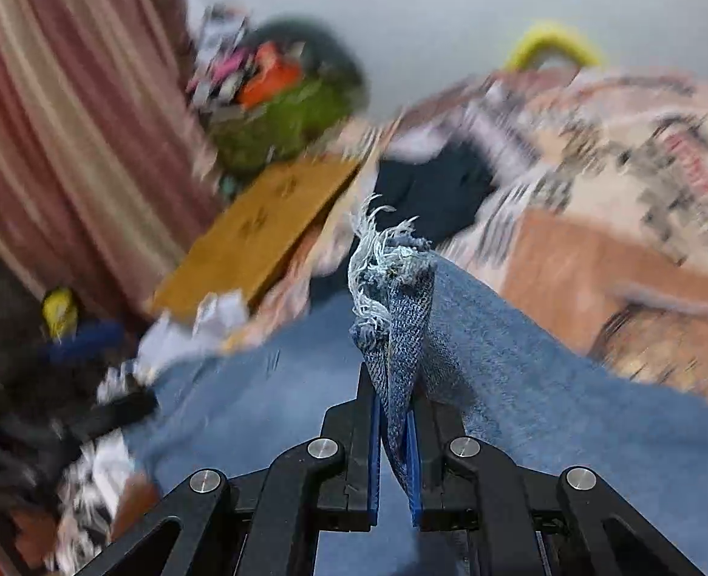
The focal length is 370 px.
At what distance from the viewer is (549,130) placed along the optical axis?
1.742 feet

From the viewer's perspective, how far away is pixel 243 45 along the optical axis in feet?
4.788

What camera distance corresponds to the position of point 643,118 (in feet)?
1.376

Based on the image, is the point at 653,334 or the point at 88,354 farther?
the point at 653,334

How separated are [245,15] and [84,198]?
120.0 cm

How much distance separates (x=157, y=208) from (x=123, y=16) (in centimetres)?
105.9

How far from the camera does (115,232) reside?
1.381m

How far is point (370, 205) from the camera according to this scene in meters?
0.588

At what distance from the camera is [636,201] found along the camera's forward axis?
0.302 m

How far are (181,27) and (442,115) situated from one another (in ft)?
5.835

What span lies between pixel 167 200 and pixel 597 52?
6.262ft

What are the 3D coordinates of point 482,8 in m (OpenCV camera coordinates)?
(0.464, -1.066, 1.079)

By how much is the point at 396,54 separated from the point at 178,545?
5.702ft

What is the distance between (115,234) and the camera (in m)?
1.384

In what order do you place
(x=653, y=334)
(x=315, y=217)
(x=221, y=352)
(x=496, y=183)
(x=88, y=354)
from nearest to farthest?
1. (x=88, y=354)
2. (x=653, y=334)
3. (x=221, y=352)
4. (x=496, y=183)
5. (x=315, y=217)

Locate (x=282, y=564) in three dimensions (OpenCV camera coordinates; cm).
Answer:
(-1.3, 4.7, 5.1)

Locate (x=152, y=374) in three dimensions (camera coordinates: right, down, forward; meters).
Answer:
(-0.461, 0.195, 0.754)

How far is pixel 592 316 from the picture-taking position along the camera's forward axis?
25.8 cm

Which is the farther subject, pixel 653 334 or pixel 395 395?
pixel 653 334

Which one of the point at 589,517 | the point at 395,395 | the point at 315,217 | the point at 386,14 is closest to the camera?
the point at 589,517

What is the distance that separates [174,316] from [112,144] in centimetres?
117.7

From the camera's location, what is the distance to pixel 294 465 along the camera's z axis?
0.078 metres

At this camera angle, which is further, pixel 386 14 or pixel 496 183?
pixel 386 14
